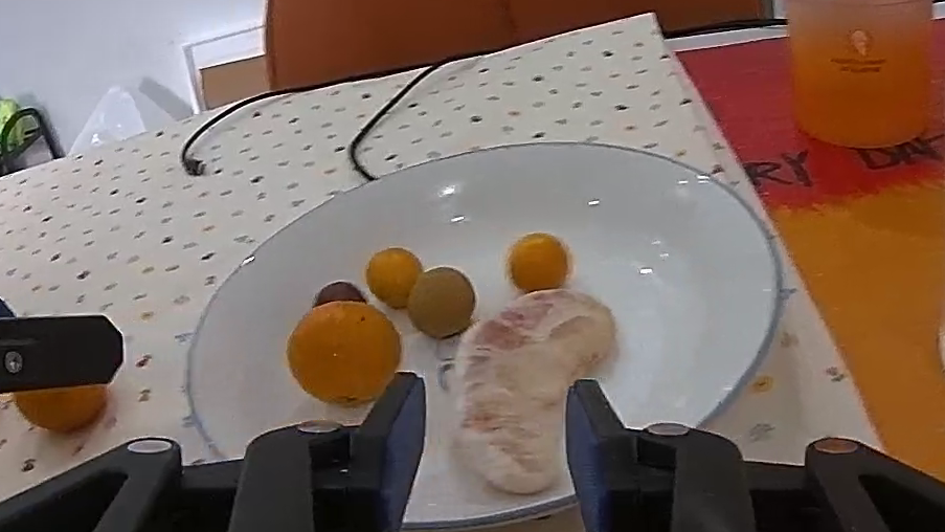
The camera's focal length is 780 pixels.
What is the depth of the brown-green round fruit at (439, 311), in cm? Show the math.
Real size: about 2.7 cm
Opposite edges: (429, 336), (457, 270)
Size in the image = sqrt((457 - 429)^2 + (336 - 270)^2) = 72 px
Depth = focal length * real size / size in the image = 780 * 2.7 / 72 = 29.2 cm
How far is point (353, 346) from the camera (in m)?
0.255
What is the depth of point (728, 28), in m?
0.595
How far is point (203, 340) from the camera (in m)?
0.271
